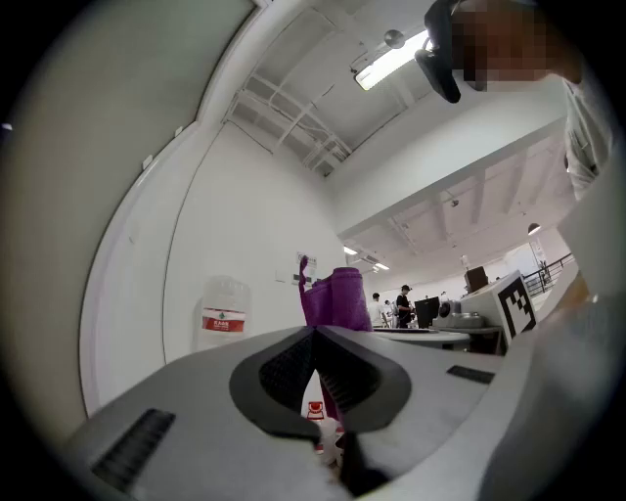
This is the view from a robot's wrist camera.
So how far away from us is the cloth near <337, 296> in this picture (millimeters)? It's 120 mm away.
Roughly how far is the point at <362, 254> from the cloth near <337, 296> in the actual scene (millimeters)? It's about 4897 mm.
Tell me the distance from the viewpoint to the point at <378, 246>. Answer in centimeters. 508.1 cm from the camera.
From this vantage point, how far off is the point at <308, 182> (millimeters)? Around 2007 mm.
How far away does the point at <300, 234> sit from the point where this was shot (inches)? Roughly 59.1 in from the viewpoint.
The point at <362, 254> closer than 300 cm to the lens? no
